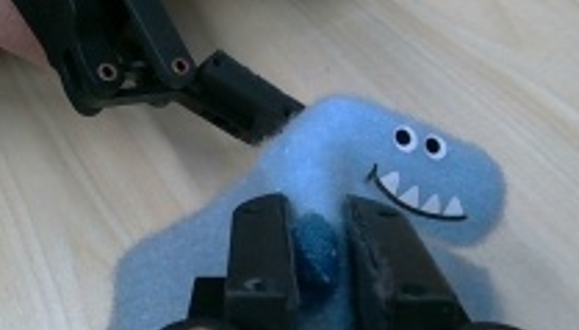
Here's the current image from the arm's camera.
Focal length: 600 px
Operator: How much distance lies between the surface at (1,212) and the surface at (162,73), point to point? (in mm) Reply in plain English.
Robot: The segment joining the surface at (1,212) and the surface at (162,73) has a length of 90 mm.
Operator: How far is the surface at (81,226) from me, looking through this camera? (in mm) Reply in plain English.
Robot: The camera sees the surface at (81,226) at a depth of 204 mm.
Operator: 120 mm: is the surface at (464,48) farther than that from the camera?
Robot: Yes
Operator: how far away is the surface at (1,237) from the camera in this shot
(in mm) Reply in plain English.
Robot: From where the picture was taken, the surface at (1,237) is about 207 mm away.
